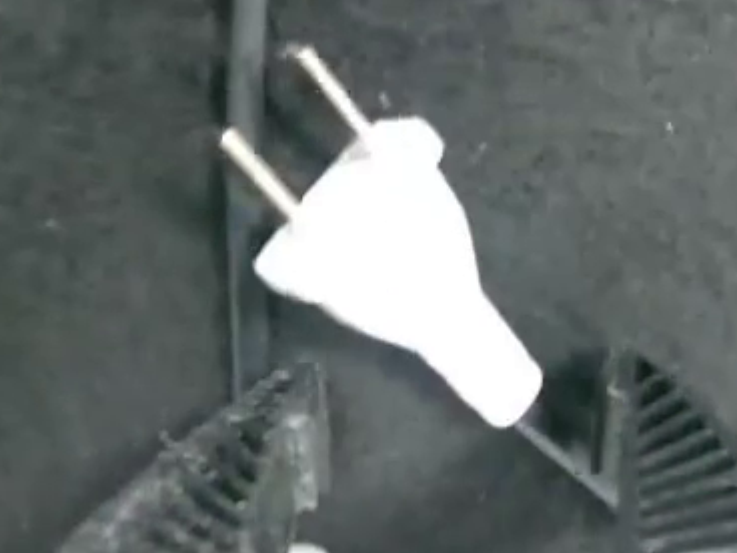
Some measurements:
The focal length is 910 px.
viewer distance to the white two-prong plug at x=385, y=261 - 10.9 cm.
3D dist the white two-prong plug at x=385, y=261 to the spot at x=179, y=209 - 2.5 cm.
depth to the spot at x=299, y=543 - 12.5 cm.
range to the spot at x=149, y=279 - 11.1 cm.
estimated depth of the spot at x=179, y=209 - 10.9 cm.
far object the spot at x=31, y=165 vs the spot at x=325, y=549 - The spot at x=325, y=549.
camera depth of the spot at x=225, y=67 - 10.5 cm.
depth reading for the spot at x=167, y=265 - 11.1 cm.
